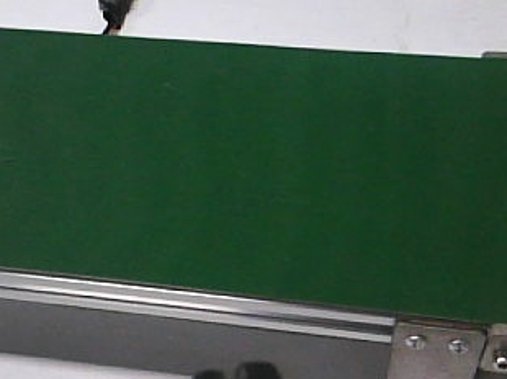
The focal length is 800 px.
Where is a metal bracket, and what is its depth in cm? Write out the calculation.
Pixel: (434, 363)
Edge pixels: (392, 361), (474, 372)
Apparent span = √((474 − 392)² + (372 − 361)²) = 83 px
Real span ≈ 3.2 cm
Depth = focal length × real span ÷ apparent span = 800 × 3.2 ÷ 83 = 30.8 cm
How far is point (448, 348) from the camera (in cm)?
30.2
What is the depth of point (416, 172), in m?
0.34
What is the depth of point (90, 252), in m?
0.33
